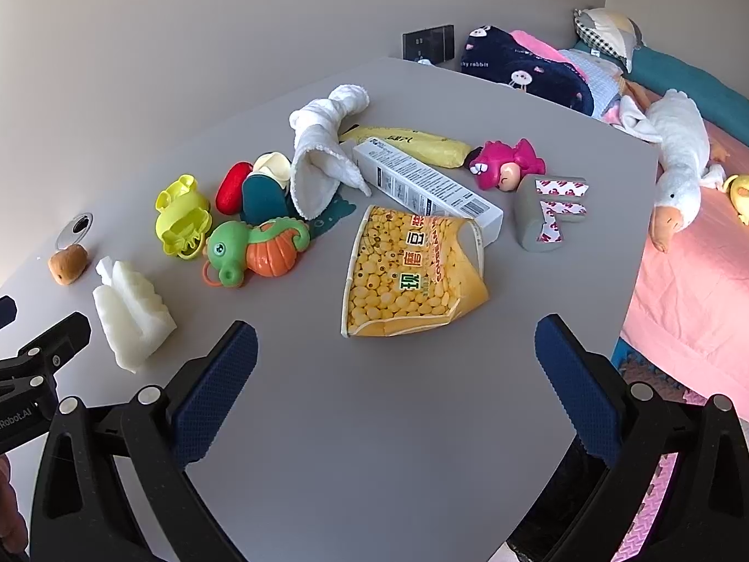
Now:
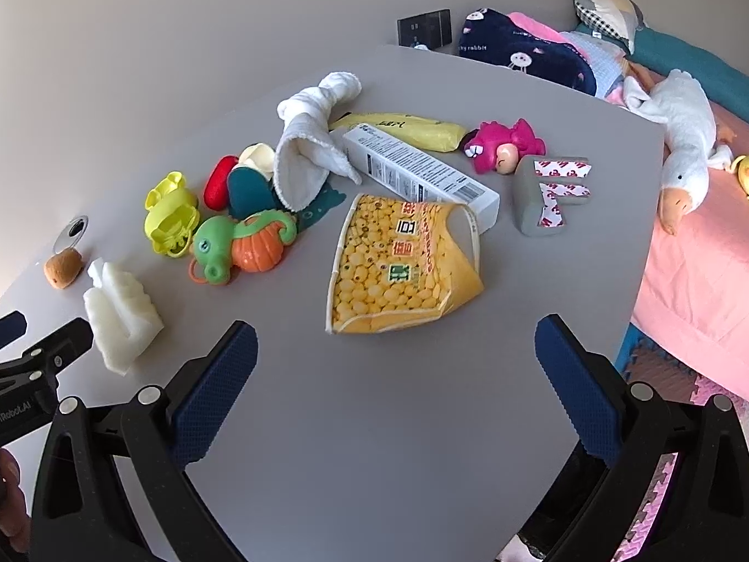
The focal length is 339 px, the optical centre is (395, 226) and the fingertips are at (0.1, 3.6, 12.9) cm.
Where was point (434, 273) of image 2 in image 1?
[443, 282]
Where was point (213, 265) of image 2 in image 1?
[228, 268]
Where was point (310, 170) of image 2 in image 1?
[322, 181]
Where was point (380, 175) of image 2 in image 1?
[388, 188]
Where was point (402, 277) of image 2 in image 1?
[412, 285]
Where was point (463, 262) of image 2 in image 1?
[472, 273]
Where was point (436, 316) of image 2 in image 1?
[445, 322]
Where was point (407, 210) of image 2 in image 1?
[416, 223]
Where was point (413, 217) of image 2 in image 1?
[422, 229]
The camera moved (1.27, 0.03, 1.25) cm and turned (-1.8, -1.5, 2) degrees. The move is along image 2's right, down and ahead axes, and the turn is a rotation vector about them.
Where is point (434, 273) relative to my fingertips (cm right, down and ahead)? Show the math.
Same point in image 1: (443, 282)
Lens distortion: small
Corrected for the turn = (443, 282) rotated by (1.8, 1.5, -2) degrees = (454, 269)
Parallax in x = 454 − 434 = 20 px
Pixels from centre = 454 − 395 = 59 px
Depth = (focal length × move right − pixels from centre × move ahead) / parallax = (339 × 1.27 − 59 × 1.25) / 20 = (430.53 − 73.75) / 20 = 356.78 / 20 = 17.8 cm
Right of the camera = (x − centre x) × depth / focal length = (434 − 395) × 17.8 / 339 = 2.0 cm
Down from the camera = (y − centre y) × depth / focal length = (273 − 226) × 17.8 / 339 = 2.5 cm
Offset = (right, down, depth) − fingertips = (2.0, 2.5, 17.8) − (0.1, 3.6, 12.9) = (1.9, -1.1, 4.9) cm
If I closed now, would that point be between the fingertips? no
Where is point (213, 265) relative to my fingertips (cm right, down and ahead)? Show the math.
Same point in image 1: (228, 268)
Lens distortion: too large to triangulate
Depth by eye ≈ 19.4 cm
Right of the camera ≈ -11.7 cm
Down from the camera ≈ 2.5 cm
Offset = (right, down, depth) − fingertips = (-11.7, 2.5, 19.4) − (0.1, 3.6, 12.9) = (-11.8, -1.1, 6.5) cm
If I closed now, would that point be between the fingertips? no
